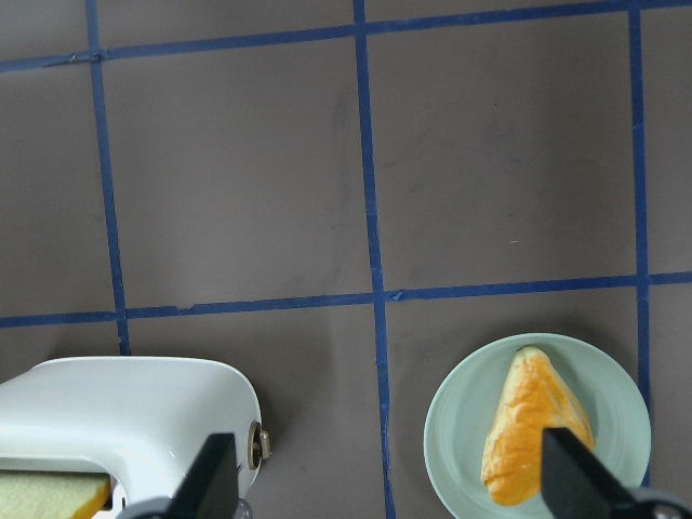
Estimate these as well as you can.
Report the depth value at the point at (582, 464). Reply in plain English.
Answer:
From the lens, the point at (582, 464) is about 12.2 cm away.
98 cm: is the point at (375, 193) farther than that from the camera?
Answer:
no
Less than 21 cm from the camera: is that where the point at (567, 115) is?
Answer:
no
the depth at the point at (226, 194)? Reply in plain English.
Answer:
The point at (226, 194) is at a depth of 45.9 cm.
